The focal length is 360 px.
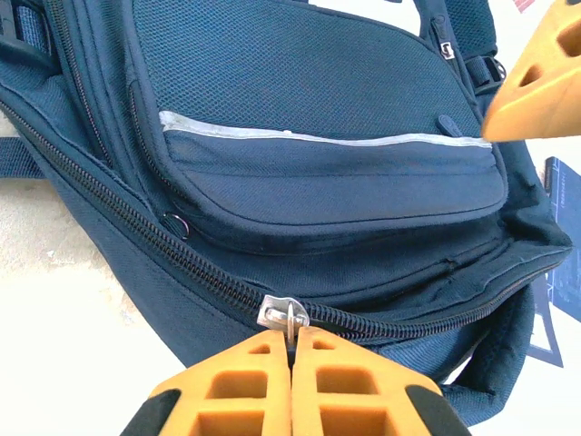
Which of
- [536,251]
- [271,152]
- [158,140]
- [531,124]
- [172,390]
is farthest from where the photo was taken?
[536,251]

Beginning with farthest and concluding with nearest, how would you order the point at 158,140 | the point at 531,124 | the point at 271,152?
1. the point at 271,152
2. the point at 158,140
3. the point at 531,124

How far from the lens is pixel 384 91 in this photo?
0.21 metres

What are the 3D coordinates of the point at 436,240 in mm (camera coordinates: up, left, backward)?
(-13, -80, -190)

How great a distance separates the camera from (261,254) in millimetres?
145

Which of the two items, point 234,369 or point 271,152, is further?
point 271,152

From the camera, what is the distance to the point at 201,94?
0.16m

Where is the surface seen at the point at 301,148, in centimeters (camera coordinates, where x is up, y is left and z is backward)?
(3.1, -0.7, -16.4)

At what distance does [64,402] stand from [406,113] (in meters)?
0.24

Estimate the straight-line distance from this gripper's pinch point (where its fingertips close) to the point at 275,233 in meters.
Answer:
0.05

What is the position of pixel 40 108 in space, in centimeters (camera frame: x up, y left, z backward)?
(4.2, 9.6, -13.7)

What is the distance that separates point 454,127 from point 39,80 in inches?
8.86

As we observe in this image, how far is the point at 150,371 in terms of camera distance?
0.19m

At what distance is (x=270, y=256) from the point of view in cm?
14.6

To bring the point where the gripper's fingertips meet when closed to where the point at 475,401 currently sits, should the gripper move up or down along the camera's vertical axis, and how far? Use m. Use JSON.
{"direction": "down", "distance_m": 0.040}

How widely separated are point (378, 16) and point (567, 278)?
1.098ft

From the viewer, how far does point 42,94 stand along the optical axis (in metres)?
0.15

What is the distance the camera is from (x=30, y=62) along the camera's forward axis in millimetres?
155

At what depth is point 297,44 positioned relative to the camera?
0.19 m

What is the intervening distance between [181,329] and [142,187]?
0.06 m

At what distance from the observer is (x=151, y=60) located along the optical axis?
151 millimetres

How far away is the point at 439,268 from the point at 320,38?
0.470 feet

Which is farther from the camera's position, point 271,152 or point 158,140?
point 271,152

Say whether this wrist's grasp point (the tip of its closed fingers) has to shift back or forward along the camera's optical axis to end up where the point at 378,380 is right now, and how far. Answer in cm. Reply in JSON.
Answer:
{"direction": "back", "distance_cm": 2.8}

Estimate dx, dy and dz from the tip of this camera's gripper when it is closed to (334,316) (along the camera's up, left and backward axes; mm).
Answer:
(5, -13, -8)

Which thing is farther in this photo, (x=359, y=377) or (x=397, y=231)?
(x=397, y=231)

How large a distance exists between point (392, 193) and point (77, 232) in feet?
0.56
